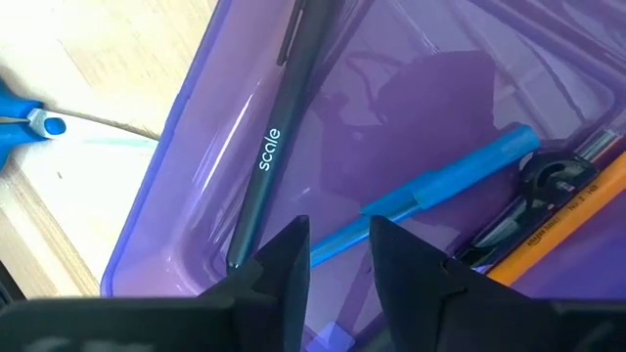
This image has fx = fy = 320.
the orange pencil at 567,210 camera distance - 101 mm
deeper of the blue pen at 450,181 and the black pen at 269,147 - the black pen
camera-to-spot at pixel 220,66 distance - 140 mm
